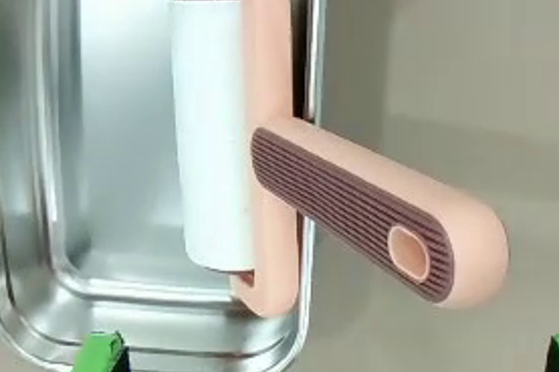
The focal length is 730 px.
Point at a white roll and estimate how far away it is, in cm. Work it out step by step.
Location: (208, 59)
Edge pixels: (205, 1), (217, 270)
Span in pixels = sqrt((217 - 205)**2 + (270 - 1)**2) = 269 px
Actual span ~ 9.7 cm
Distance from the camera = focal length * actual span / span in pixels = 730 * 9.7 / 269 = 26.3 cm
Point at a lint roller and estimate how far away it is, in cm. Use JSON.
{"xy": [257, 166], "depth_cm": 24.3}
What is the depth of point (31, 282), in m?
0.288
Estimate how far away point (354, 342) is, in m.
0.330
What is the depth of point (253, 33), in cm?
23.7
